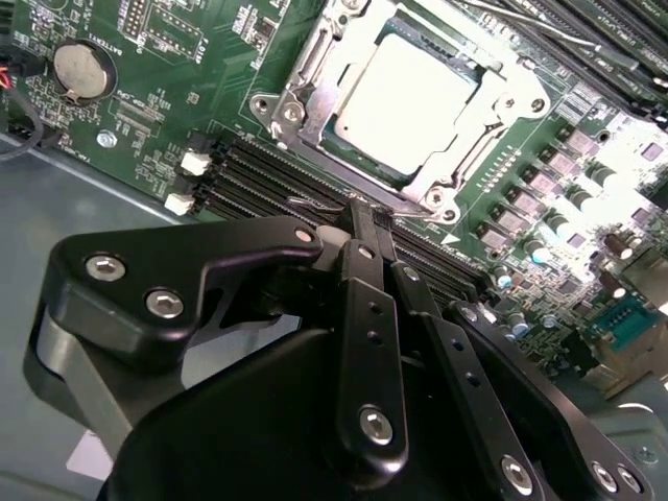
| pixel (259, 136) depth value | 17.3 cm. |
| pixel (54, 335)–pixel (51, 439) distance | 24.5 cm. |
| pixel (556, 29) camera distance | 14.7 cm. |
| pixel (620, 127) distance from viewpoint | 16.5 cm. |
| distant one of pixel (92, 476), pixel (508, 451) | Pixel (92, 476). |
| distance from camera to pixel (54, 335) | 7.1 cm. |
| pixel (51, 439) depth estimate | 25.3 cm. |
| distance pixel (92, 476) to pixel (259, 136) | 13.0 cm. |
